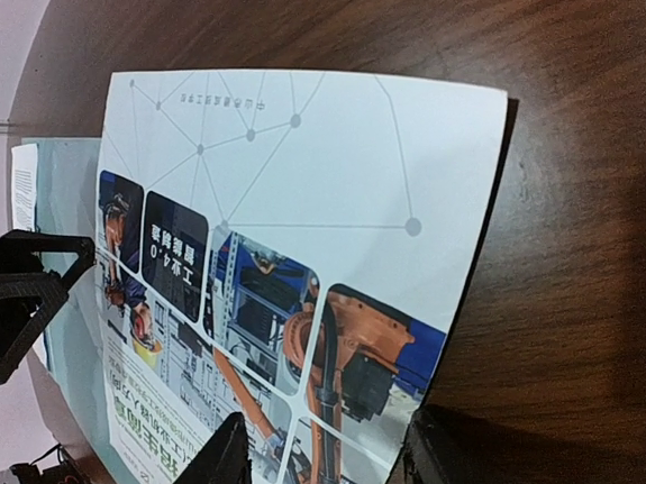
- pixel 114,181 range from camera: 7.8 in
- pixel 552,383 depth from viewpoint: 2.9 in
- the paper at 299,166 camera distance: 4.4 in
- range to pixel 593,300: 2.7 in
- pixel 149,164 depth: 6.6 in
